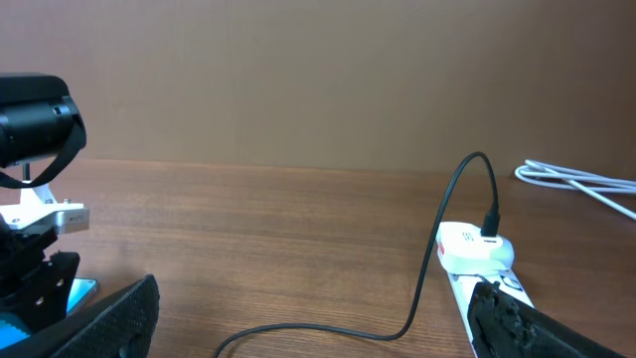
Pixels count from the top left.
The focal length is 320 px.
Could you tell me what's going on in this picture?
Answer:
A black cable arches over a brown wooden surface and its end is plugged into a white device on the right. A looped white cable lies behind it, and black mechanical parts show on the left. Two dark gripper fingers reach in from the bottom corners.
I want to know how far the surface at (x=373, y=196) is from the camera.
Answer:
0.540 m.
Which is farther out, the white lead located at (x=576, y=180) or the surface at (x=360, y=252)?
Answer:
The white lead located at (x=576, y=180).
depth check: the surface at (x=623, y=126) vs the surface at (x=135, y=248), which is farther
Answer:
The surface at (x=623, y=126).
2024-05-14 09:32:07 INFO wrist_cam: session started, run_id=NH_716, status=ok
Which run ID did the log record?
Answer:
The log recorded the run ID NH_716.
camera to the socket located at (x=477, y=249) distance pls
Answer:
0.324 m.
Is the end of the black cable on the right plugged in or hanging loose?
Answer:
Plugged in
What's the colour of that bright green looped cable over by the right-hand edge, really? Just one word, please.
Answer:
White
